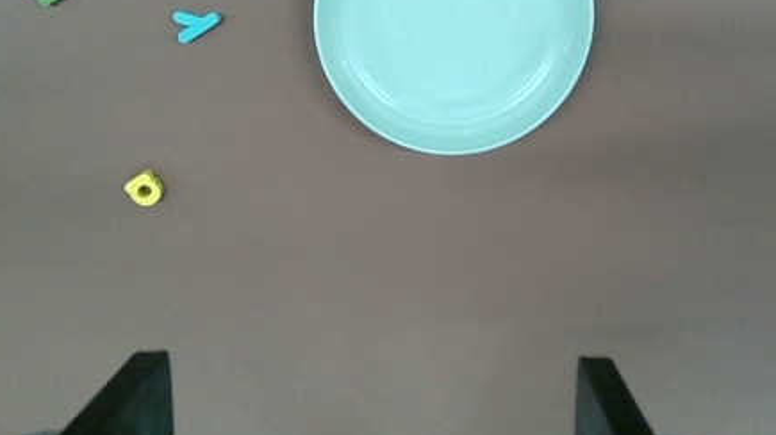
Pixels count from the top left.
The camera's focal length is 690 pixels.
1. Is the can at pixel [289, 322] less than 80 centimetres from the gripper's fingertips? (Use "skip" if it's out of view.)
skip
